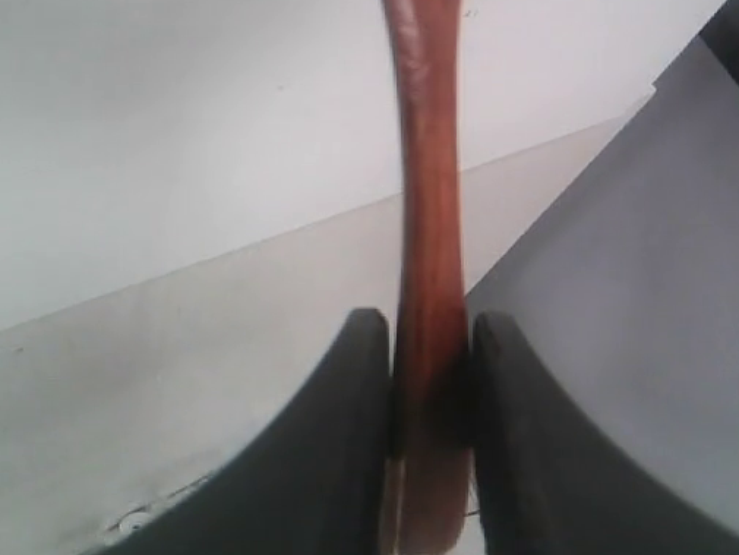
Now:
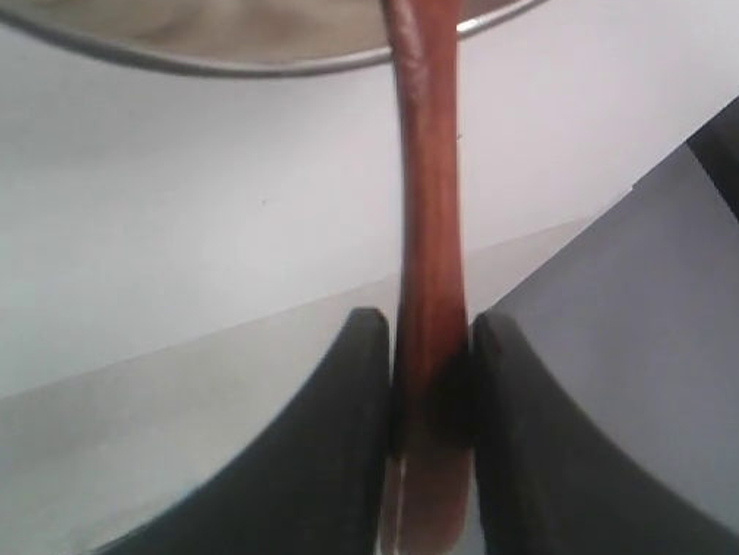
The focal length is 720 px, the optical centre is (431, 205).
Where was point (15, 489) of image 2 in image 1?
[80, 425]
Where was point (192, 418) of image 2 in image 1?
[240, 349]
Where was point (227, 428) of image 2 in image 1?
[275, 364]
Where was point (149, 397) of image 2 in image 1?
[196, 322]
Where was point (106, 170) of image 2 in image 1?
[121, 48]
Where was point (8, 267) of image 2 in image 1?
[42, 159]
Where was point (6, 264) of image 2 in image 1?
[41, 156]
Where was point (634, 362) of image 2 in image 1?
[671, 281]
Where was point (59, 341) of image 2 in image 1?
[101, 250]
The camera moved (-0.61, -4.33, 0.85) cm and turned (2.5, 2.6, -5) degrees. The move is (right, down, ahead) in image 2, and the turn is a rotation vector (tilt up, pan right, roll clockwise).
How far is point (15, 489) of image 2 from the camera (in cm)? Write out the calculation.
Match in image 1: (80, 425)
Lens distortion: small
Without the rotation = (80, 425) rotated by (-2.5, -2.6, 5) degrees = (13, 431)
Shift in y = 431 - 489 = -58 px
Pixels from centre = 431 - 205 = 226 px
Depth = (focal length * move down - pixels from centre * move ahead) / shift = (720 * (-4.33) - 226 * 0.85) / (-58) = (-3117.6 - 192.1) / (-58) = -3309.7 / (-58) = 57.1 cm
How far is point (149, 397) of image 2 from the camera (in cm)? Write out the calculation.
Match in image 1: (196, 322)
Lens distortion: small
Without the rotation = (196, 322) rotated by (-2.5, -2.6, 5) degrees = (146, 334)
Shift in y = 334 - 397 = -63 px
Pixels from centre = 334 - 205 = 129 px
Depth = (focal length * move down - pixels from centre * move ahead) / shift = (720 * (-4.33) - 129 * 0.85) / (-63) = (-3117.6 - 109.65) / (-63) = -3227.25 / (-63) = 51.2 cm
